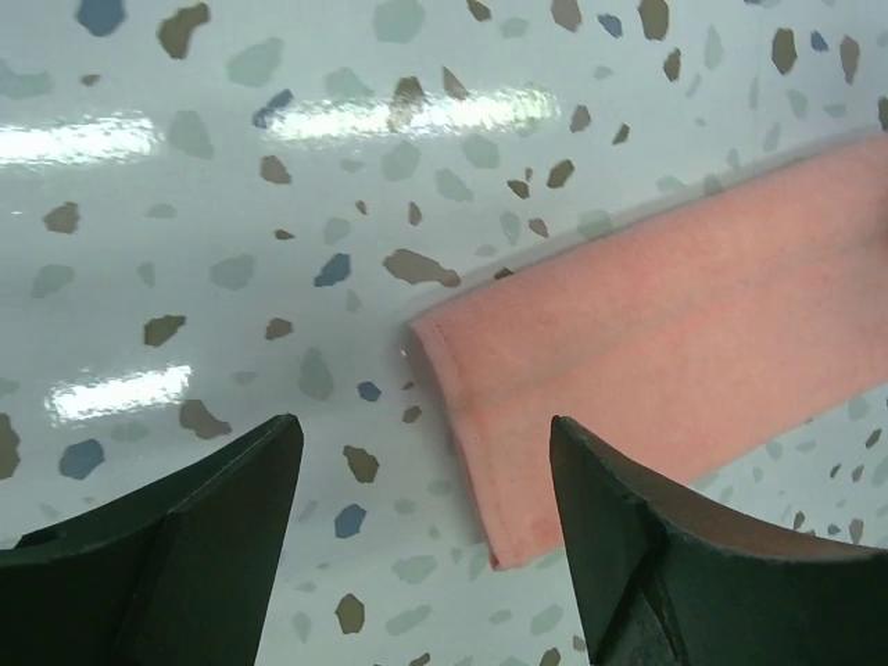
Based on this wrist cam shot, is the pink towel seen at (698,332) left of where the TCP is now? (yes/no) no
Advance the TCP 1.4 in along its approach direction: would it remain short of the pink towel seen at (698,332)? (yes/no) yes
